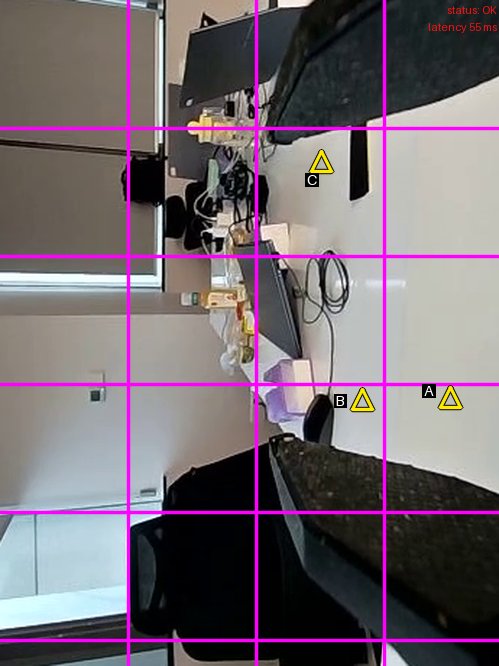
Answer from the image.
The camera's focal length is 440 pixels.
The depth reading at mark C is 28.0 inches.
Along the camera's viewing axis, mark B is 23.4 inches out.
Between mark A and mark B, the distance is 7.3 inches.
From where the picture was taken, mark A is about 16.3 inches away.
